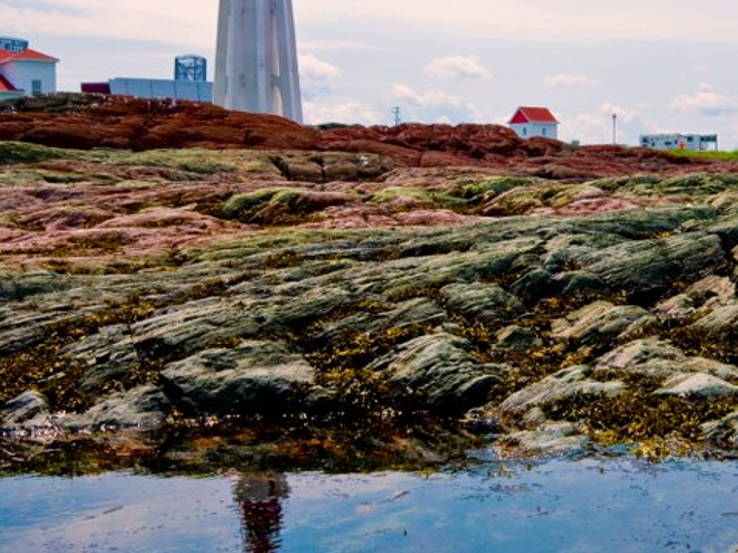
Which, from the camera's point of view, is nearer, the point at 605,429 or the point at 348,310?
the point at 605,429

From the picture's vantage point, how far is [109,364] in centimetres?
3055

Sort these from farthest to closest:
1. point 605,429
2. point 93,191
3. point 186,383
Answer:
point 93,191 > point 186,383 > point 605,429

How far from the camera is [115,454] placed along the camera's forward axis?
25.8 m

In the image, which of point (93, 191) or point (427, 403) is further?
point (93, 191)

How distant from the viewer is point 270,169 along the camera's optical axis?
78821 millimetres

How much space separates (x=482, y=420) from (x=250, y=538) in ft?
29.1

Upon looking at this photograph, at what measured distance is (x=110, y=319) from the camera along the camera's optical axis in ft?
109

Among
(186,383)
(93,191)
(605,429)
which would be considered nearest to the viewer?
(605,429)

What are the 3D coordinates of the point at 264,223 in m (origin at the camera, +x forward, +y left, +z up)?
(54.66, 5.33, 2.78)

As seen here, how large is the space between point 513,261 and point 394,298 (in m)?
4.72

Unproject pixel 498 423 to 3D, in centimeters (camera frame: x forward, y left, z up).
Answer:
(2623, -337, -383)

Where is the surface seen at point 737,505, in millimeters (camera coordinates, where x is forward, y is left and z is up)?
(19060, -7155, -4506)

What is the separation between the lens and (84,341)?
32074 millimetres

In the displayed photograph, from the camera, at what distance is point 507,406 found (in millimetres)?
27052

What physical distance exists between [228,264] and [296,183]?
34314 mm

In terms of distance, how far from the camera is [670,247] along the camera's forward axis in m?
34.3

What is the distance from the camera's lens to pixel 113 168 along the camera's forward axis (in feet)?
251

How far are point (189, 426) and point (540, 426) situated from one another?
9147mm

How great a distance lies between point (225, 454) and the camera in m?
25.2

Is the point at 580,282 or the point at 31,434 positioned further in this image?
the point at 580,282

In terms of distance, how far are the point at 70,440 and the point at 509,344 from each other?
12.1 metres

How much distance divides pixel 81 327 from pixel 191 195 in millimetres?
28748
